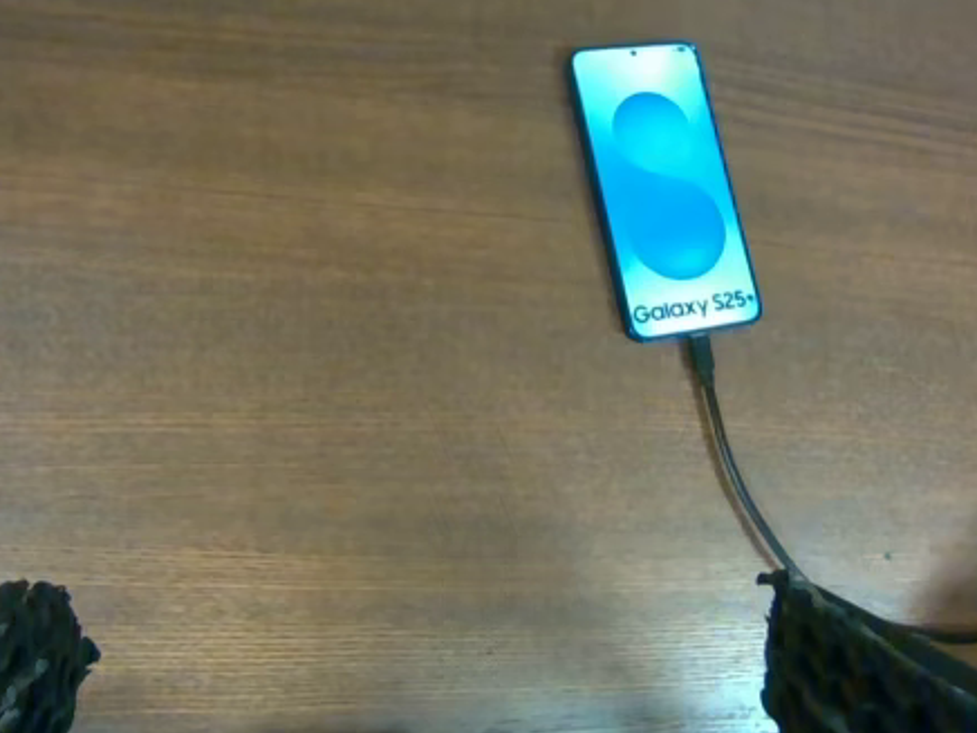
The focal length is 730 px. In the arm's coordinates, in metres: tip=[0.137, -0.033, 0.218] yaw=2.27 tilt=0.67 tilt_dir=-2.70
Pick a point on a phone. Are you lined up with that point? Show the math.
Phone: at (668, 218)
Spot straight below the gripper: (320, 541)
Gap right in the picture ≈ 0.171 m
Gap up in the picture ≈ 0.161 m
Picture right, in the arm's axes = (cos(yaw), sin(yaw)) = (cos(2.27), sin(2.27)) = (-0.644, 0.765)
Picture up, in the arm's axes = (-sin(yaw), cos(yaw)) = (-0.765, -0.644)
Move = gap right × picture right + gap up × picture up = 0.171 × (-0.644, 0.765) + 0.161 × (-0.765, -0.644) = (-0.233, 0.027) m
Goal = tip + move = (0.137, -0.033) + (-0.233, 0.027) = (-0.096, -0.006) m
Distance to move = √((-0.233)² + 0.027²) = 0.235 m
Lined up (within 0.02 m)? 0.235 ≥ 0.02, so no
